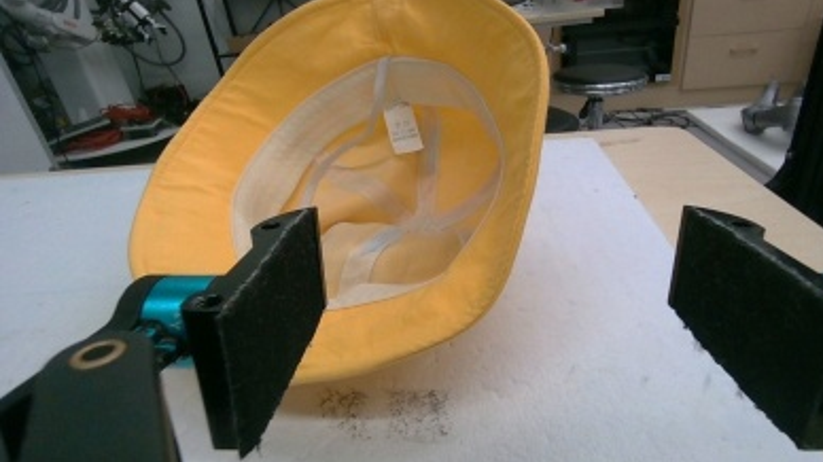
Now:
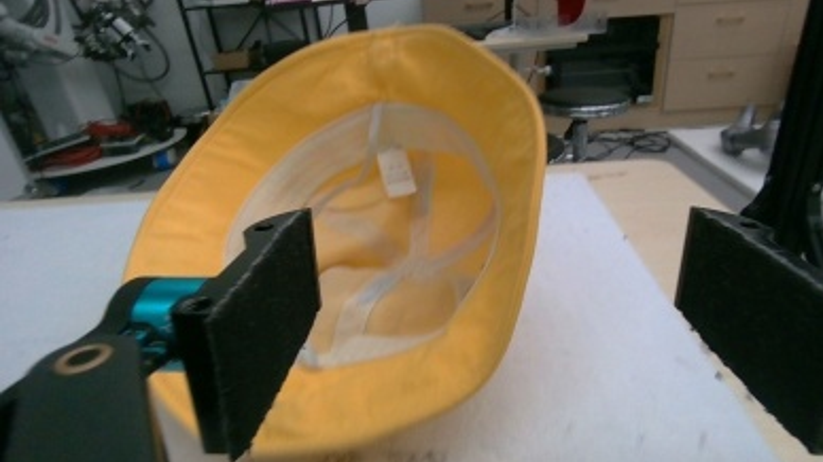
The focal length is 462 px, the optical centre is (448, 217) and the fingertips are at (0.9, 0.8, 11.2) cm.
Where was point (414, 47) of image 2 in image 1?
out of view
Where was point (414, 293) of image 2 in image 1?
[420, 245]
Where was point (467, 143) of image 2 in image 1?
[472, 92]
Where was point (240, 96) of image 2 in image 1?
[246, 52]
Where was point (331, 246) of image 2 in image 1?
[337, 203]
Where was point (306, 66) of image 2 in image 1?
[311, 20]
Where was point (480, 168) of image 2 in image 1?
[484, 116]
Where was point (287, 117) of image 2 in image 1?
[293, 73]
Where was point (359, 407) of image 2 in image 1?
[360, 341]
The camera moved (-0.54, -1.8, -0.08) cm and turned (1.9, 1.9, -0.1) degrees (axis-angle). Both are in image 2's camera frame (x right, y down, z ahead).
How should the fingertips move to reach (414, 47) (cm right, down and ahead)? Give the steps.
In image 1: out of view, so can't triangulate
Estimated depth ≈ 25.4 cm
Right of the camera = (x - centre x) · depth / focal length = (414 - 448) · 25.4 / 462 = -1.9 cm
Down from the camera = (y - centre y) · depth / focal length = (47 - 217) · 25.4 / 462 = -9.3 cm
From the fingertips = (right, down, depth) - fingertips = (-1.9, -9.3, 25.4) - (0.9, 0.8, 11.2) = (-2.8, -10.1, 14.2) cm
Between the fingers? no
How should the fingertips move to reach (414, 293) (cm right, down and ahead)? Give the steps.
In image 1: (420, 245)
Lens distortion: small
Without the rotation = (420, 245) rotated by (-1.9, -1.9, 0.1) degrees = (404, 260)
Shift in y = 260 - 293 = -33 px
Pixels from centre = 260 - 217 = 43 px
Depth = (focal length · move down - pixels from centre · move ahead) / shift = (462 · (-1.8) - 43 · (-0.08)) / (-33) = (-831.6 - (-3.44)) / (-33) = -828.16 / (-33) = 25.1 cm
Right of the camera = (x - centre x) · depth / focal length = (414 - 448) · 25.1 / 462 = -1.8 cm
Down from the camera = (y - centre y) · depth / focal length = (293 - 217) · 25.1 / 462 = 4.1 cm
From the fingertips = (right, down, depth) - fingertips = (-1.8, 4.1, 25.1) - (0.9, 0.8, 11.2) = (-2.7, 3.3, 13.9) cm
Between the fingers? no
